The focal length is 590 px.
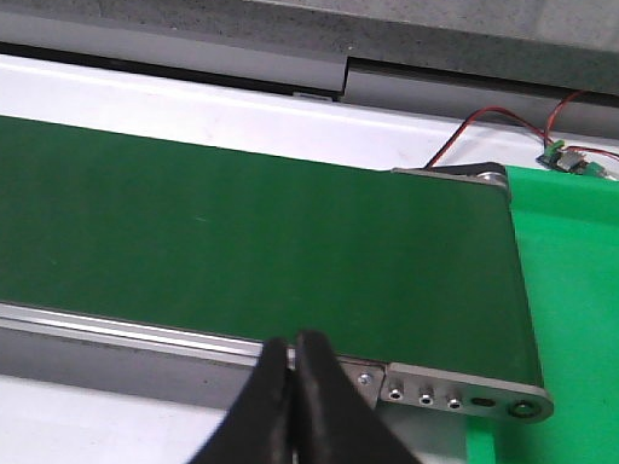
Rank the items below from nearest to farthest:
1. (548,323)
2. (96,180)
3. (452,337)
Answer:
(452,337) → (96,180) → (548,323)

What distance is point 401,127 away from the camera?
0.551 metres

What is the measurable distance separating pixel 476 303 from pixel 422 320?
0.110 feet

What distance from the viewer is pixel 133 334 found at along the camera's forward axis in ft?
0.967

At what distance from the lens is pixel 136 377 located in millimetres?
332

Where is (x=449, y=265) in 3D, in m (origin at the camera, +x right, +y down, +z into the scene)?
(0.079, 0.019, 0.342)

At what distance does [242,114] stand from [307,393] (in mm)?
477

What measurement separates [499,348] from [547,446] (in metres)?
0.080

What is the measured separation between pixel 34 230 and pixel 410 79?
35.9cm

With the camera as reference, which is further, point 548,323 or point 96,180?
point 548,323

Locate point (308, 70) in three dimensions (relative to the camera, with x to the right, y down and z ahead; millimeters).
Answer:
(-1, -152, 557)

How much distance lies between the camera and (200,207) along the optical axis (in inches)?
13.96

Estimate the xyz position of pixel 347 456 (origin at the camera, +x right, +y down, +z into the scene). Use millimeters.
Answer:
(5, 27, 73)

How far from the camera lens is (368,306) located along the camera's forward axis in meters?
0.316

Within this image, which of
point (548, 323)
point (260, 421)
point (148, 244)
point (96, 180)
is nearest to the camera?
point (260, 421)

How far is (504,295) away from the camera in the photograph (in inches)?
12.99

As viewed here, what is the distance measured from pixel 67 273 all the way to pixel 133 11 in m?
0.298

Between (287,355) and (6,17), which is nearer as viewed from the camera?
(287,355)

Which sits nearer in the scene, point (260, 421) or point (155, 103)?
point (260, 421)

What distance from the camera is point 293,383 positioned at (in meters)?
0.093

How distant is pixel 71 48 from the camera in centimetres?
56.2

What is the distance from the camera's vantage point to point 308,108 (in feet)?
1.835

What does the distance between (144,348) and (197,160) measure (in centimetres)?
13.6
